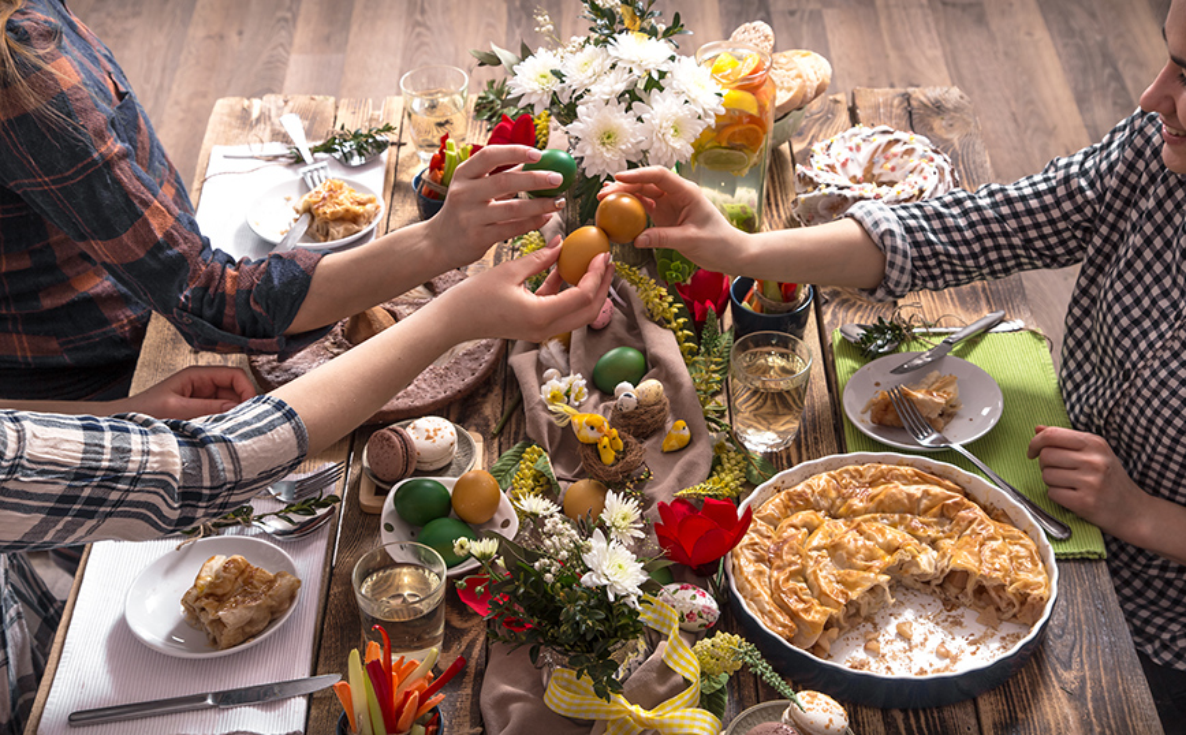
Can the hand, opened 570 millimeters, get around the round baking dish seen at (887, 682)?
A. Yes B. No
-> A
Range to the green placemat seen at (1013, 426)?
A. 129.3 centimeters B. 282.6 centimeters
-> A
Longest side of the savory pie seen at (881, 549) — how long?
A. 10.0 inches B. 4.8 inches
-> A
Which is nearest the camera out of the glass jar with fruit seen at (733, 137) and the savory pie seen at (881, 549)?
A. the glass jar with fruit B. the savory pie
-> B
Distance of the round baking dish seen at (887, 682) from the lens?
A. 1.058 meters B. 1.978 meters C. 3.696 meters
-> A
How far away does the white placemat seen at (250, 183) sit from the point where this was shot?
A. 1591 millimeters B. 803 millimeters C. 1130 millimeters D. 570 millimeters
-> A
